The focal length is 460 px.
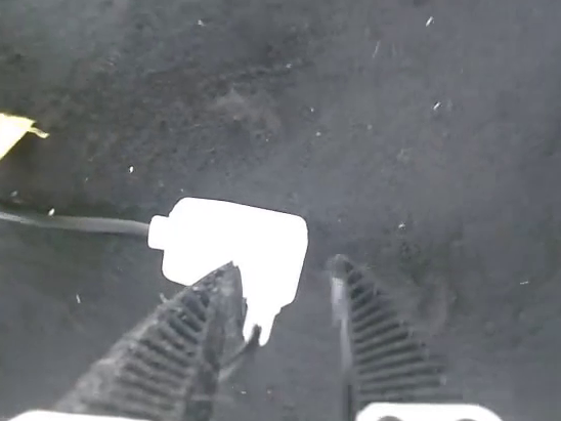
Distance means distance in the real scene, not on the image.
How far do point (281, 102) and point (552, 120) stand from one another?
10.1 cm

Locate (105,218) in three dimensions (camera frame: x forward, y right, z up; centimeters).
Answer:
(17.6, -6.6, -0.3)

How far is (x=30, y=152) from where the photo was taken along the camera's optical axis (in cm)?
16.7

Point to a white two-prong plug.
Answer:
(229, 244)

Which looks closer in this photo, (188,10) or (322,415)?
(188,10)

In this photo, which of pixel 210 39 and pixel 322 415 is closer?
pixel 210 39

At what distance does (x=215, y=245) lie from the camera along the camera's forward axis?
0.558 feet

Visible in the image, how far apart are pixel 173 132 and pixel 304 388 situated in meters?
0.12

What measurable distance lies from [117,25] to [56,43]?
21 mm

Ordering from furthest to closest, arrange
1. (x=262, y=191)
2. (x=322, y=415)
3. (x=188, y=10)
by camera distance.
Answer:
(x=322, y=415) > (x=262, y=191) > (x=188, y=10)

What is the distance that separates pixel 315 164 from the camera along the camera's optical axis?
0.570 feet

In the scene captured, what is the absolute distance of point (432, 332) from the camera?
0.20 m

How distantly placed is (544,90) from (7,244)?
0.681 feet

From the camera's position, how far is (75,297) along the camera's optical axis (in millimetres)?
186

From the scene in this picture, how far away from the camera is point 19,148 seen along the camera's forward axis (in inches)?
6.56

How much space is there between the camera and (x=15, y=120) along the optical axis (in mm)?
162

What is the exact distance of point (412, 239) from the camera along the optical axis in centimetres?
18.5

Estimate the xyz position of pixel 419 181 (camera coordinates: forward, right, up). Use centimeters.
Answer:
(17.8, 5.3, 1.1)
